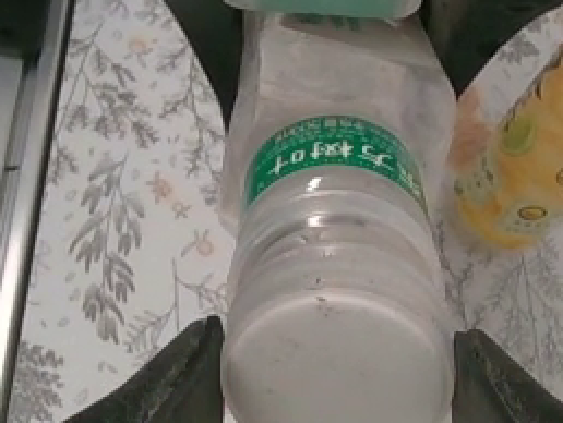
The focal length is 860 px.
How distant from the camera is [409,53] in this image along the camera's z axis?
7.81 inches

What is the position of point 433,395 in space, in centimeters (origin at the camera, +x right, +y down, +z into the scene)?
(2.5, 3.0, 13.7)

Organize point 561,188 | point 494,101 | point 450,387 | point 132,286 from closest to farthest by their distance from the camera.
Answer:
1. point 450,387
2. point 561,188
3. point 132,286
4. point 494,101

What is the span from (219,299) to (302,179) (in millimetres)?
312

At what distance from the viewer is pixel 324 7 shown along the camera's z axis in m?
0.171

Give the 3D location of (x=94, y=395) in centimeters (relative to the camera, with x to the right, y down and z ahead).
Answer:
(-9.3, 9.2, 43.4)

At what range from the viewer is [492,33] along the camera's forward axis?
0.784 feet

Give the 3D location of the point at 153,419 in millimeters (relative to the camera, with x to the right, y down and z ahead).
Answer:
(-15, 24, 101)

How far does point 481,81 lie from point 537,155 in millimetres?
164

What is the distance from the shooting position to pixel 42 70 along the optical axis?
511 millimetres

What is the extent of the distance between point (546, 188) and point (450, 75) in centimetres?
20.0

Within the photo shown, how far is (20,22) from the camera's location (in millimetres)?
513

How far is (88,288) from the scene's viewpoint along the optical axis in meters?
0.458

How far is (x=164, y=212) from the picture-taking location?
48.6 centimetres

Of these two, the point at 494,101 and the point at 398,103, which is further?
the point at 494,101

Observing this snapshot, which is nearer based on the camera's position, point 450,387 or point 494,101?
point 450,387

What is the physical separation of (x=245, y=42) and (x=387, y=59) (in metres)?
0.055

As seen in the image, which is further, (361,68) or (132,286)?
(132,286)

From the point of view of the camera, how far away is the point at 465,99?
0.568 metres

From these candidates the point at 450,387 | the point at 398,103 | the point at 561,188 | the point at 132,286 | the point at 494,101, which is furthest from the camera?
the point at 494,101

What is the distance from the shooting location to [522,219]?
0.470 metres

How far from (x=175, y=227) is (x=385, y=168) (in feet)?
1.063

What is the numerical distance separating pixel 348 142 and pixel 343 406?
0.058 m
